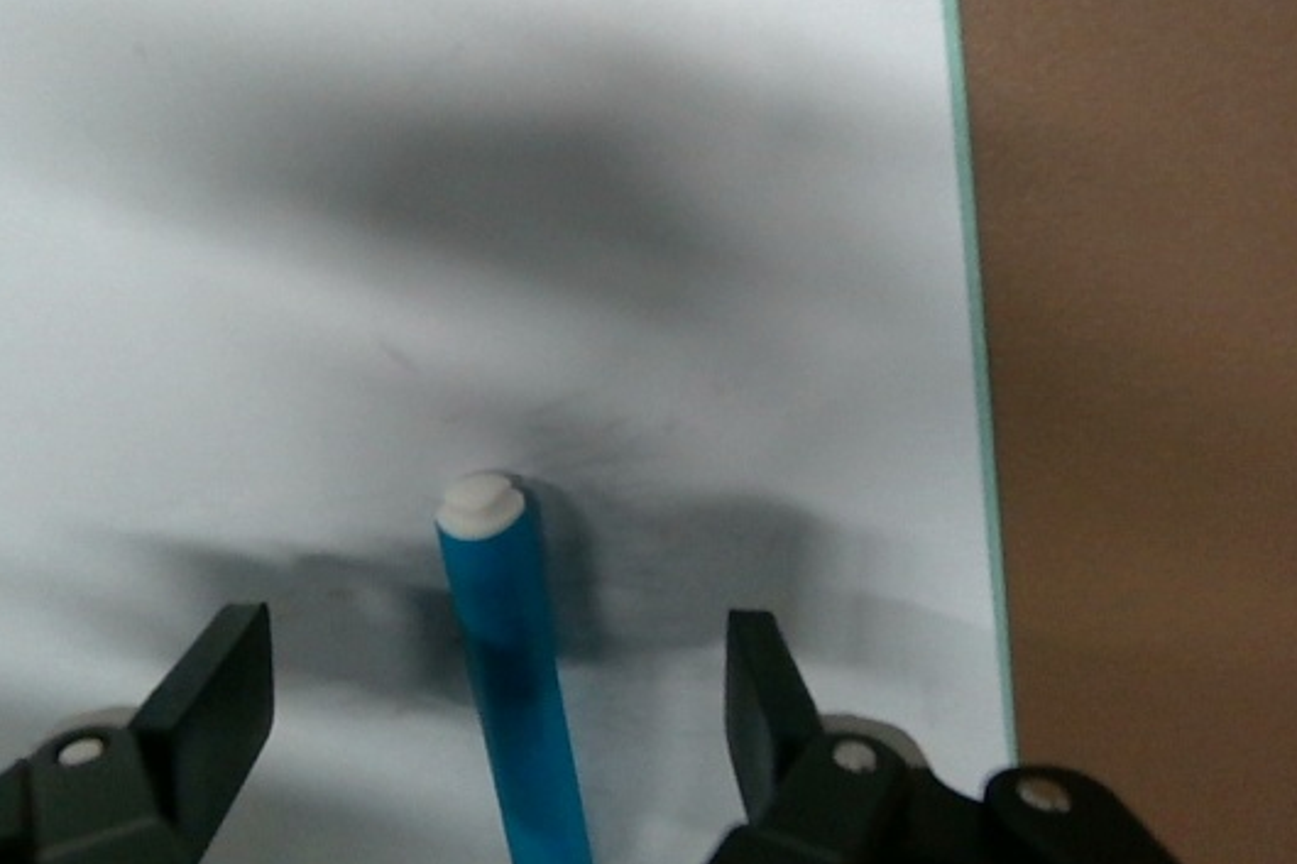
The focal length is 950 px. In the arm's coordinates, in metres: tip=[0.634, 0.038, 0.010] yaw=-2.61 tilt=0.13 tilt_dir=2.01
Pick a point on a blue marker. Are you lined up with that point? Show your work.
Blue marker: at (490, 537)
Where the gripper would land: (506, 647)
Error right in the image: about -0.002 m
Error up in the image: about 0.022 m
Image right, in the arm's axes = (cos(yaw), sin(yaw)) = (cos(-2.61), sin(-2.61)) = (-0.862, -0.507)
Image up, in the arm's axes = (-sin(yaw), cos(yaw)) = (0.507, -0.862)
Move = error right * image right + error up * image up = -0.002 * (-0.862, -0.507) + 0.022 * (0.507, -0.862) = (0.013, -0.018) m
Goal = tip + move = (0.634, 0.038) + (0.013, -0.018) = (0.647, 0.020) m
Distance to move = sqrt(0.013^2 + (-0.018)^2) = 0.022 m
Lined up (within 0.02 m)? 0.022 >= 0.02, so no
